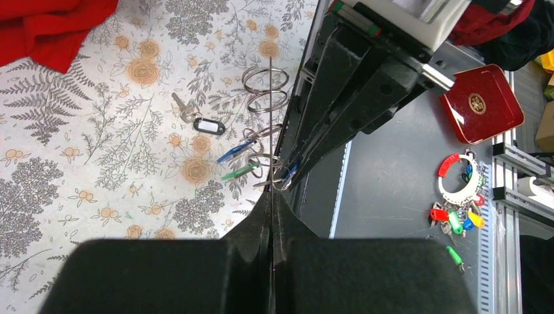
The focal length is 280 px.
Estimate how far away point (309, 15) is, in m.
0.57
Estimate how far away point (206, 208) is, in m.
0.41
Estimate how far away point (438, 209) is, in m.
0.55
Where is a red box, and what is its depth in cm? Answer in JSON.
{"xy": [481, 107], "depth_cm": 68.5}
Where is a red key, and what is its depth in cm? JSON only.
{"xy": [439, 215], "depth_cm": 54.9}
